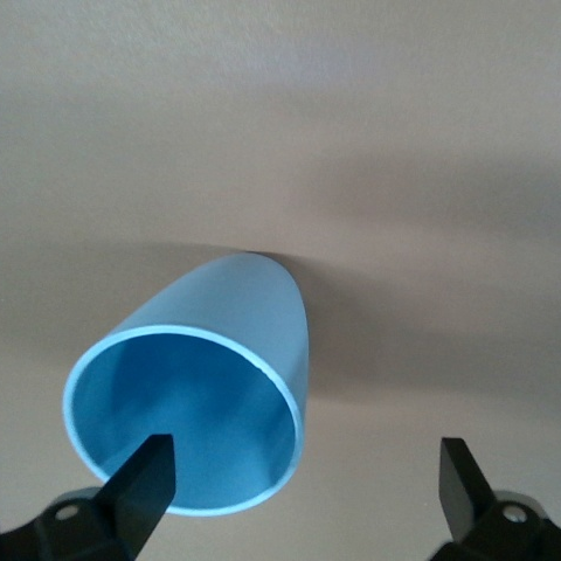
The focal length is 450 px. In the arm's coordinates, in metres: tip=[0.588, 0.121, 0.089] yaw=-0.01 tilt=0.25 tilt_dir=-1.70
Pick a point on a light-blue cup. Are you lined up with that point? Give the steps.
Light-blue cup: pixel (205, 365)
Going straight down, the gripper lands at: (325, 332)
Offset right in the picture ≈ -0.057 m
Offset up in the picture ≈ -0.002 m
Picture right, in the arm's axes = (cos(yaw), sin(yaw)) = (cos(-0.01), sin(-0.01)) = (1.000, -0.010)
Picture up, in the arm's axes = (-sin(yaw), cos(yaw)) = (0.010, 1.000)
Move = offset right × picture right + offset up × picture up = -0.057 × (1.000, -0.010) + (-0.002) × (0.010, 1.000) = (-0.057, -0.001) m
New position = tip + move = (0.588, 0.121) + (-0.057, -0.001) = (0.531, 0.120) m
Length of the move = √((-0.057)² + (-0.001)²) = 0.057 m
Lined up (within 0.02 m)? 0.057 ≥ 0.02, so no
